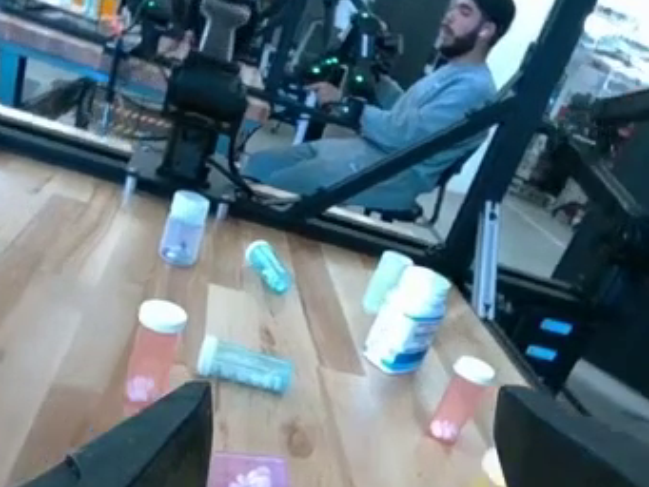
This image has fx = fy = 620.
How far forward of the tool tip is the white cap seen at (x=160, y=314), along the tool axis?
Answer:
23 centimeters
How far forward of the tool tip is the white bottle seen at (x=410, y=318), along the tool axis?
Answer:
37 centimeters
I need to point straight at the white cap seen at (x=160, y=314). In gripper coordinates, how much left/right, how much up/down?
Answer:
Left 10 centimeters and down 7 centimeters
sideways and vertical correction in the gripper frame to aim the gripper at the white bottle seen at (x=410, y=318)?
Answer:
Right 7 centimeters and down 12 centimeters
